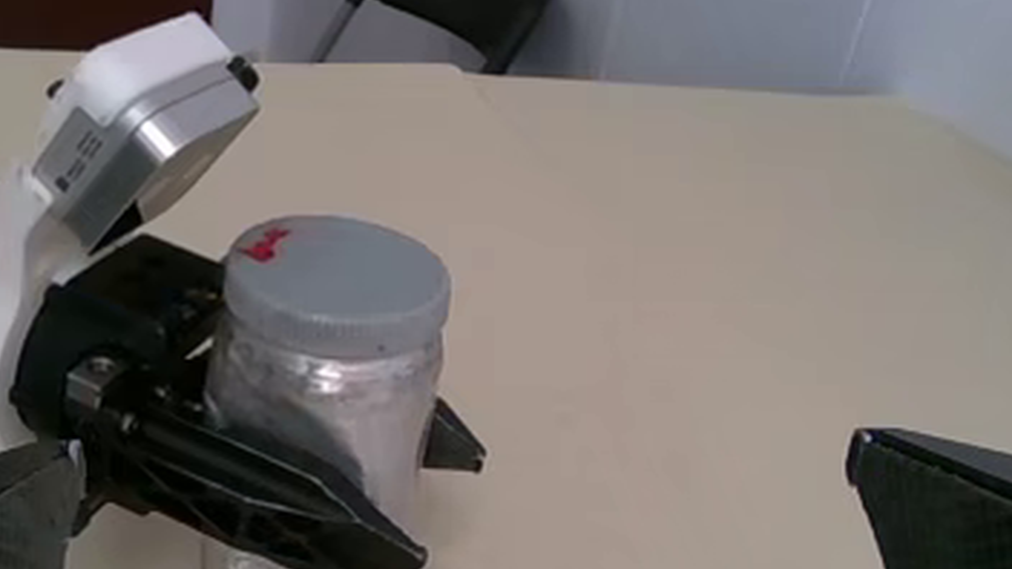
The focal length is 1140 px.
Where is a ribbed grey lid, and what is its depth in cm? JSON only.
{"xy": [329, 285], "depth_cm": 24.1}
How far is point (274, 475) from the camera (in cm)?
25.0
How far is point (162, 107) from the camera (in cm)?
23.6
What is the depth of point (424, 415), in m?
0.261
